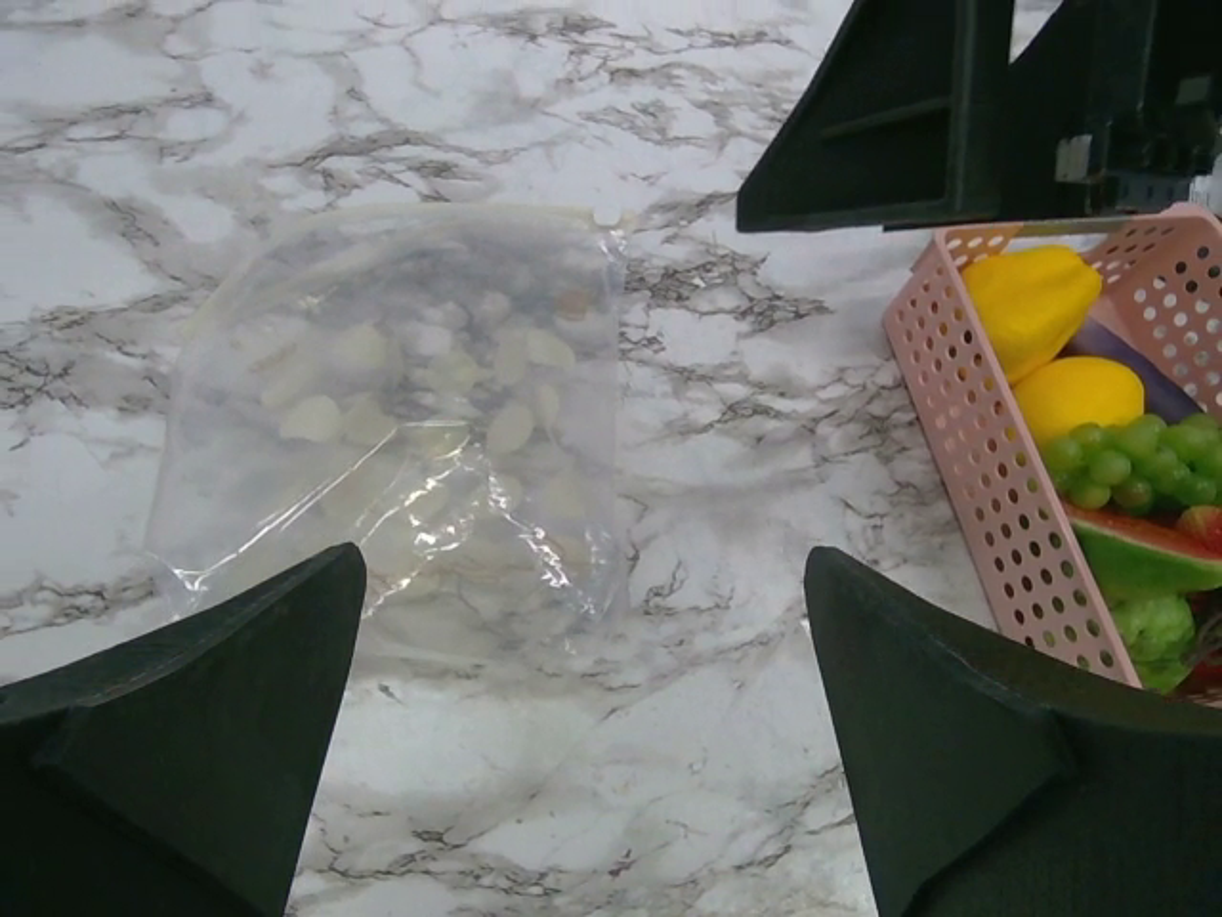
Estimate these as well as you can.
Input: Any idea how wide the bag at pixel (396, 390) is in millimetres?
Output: Approximately 234 mm.
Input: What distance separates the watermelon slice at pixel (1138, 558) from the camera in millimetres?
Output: Approximately 339 mm.
